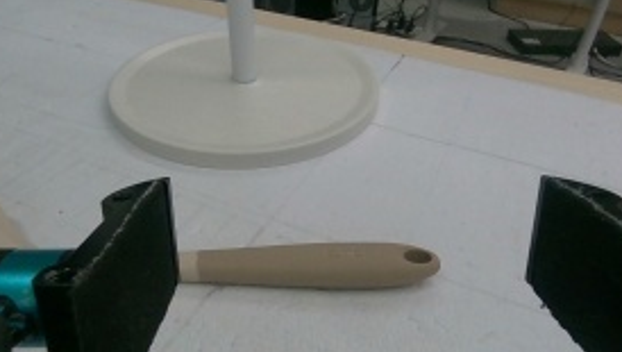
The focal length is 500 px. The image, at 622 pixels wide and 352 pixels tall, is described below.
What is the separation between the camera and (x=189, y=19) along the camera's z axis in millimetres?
523

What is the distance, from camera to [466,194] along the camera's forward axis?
303 millimetres

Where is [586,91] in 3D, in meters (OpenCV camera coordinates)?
(0.232, -0.071, 0.420)

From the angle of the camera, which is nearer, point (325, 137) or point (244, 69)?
point (325, 137)

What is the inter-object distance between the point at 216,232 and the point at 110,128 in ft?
0.453

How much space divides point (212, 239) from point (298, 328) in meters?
0.072

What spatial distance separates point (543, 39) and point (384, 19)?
0.684 metres

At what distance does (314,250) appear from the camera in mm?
237

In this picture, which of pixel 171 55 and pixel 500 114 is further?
pixel 171 55

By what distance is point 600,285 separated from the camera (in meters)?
0.082

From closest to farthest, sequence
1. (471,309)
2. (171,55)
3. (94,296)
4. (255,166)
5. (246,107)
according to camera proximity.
1. (94,296)
2. (471,309)
3. (255,166)
4. (246,107)
5. (171,55)

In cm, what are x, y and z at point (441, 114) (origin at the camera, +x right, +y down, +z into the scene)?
(9.9, -4.6, 37.9)

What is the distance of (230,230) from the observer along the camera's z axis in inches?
10.61

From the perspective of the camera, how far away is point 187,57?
1.378 ft

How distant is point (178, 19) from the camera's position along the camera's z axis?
52.2 centimetres

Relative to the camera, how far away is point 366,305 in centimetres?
23.2

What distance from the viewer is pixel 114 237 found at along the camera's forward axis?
7.6cm

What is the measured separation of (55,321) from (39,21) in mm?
538

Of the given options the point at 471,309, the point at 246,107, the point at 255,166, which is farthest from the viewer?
the point at 246,107

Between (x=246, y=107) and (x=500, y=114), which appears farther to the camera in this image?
(x=500, y=114)

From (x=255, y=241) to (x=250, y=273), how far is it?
32 mm

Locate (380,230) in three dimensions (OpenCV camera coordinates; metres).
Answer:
(0.038, 0.030, 0.274)

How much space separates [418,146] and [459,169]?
0.110 ft
